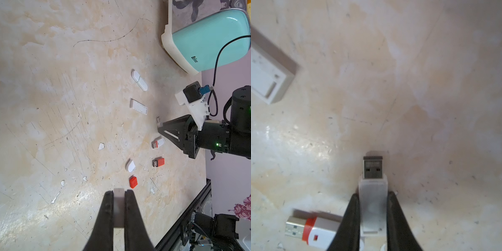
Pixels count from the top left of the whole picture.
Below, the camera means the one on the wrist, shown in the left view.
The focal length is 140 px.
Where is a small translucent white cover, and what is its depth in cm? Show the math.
Position in the image: (119, 206)
Opposite edges: (118, 188), (118, 228)
Size in pixels = 228 - 188 = 40 px
Real size ≈ 2.2 cm
Distance = focal length · real size / size in pixels = 140 · 2.2 / 40 = 7.7 cm
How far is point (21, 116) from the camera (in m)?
0.165
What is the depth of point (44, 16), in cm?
18.6
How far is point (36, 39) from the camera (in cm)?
17.9
